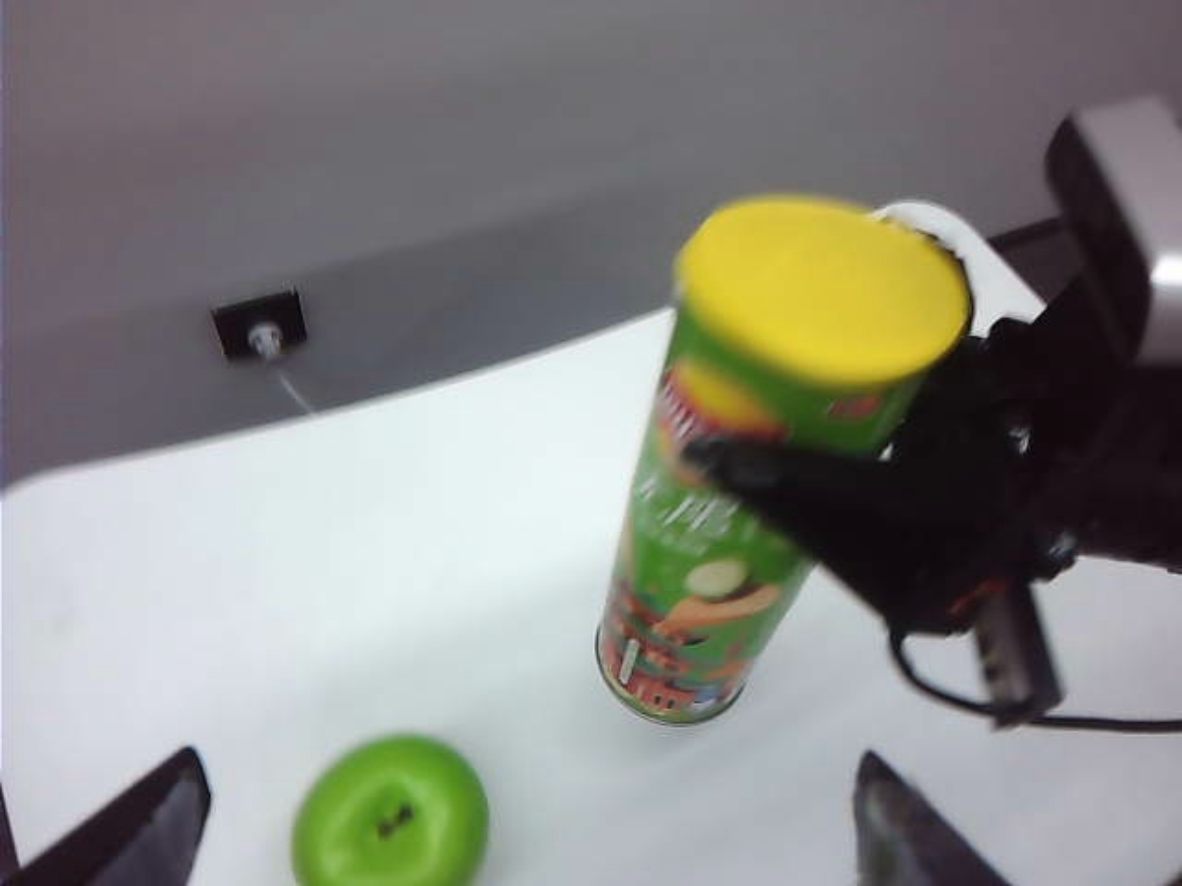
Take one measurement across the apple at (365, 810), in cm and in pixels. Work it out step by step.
Real size ≈ 7.5 cm
Edge pixels: (300, 810), (486, 810)
Size in the image = 486 - 300 = 186 px
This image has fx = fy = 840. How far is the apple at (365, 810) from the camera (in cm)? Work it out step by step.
Distance from the camera = focal length * real size / size in the image = 840 * 7.5 / 186 = 33.9 cm
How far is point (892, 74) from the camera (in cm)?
105.5
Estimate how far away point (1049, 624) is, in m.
0.506
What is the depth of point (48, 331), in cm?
77.4
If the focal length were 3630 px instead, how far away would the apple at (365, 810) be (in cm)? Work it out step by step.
Distance from the camera = focal length * real size / size in the image = 3630 * 7.5 / 186 = 146.4 cm
